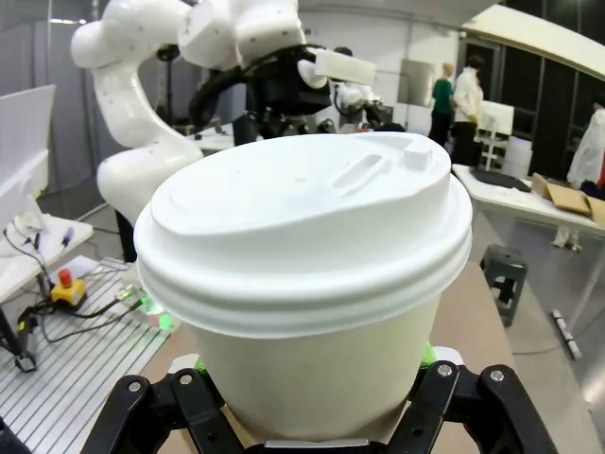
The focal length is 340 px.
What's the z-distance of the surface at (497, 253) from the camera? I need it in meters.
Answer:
The surface at (497, 253) sits about 2.030 meters away.
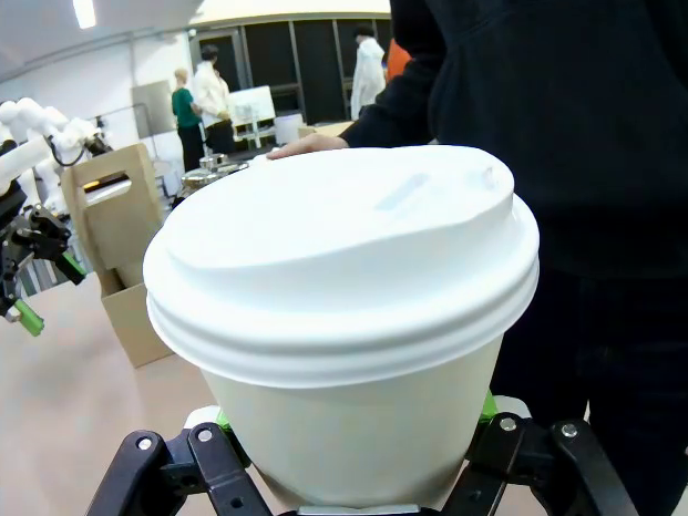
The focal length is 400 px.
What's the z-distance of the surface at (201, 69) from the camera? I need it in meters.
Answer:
The surface at (201, 69) sits about 3.748 meters away.
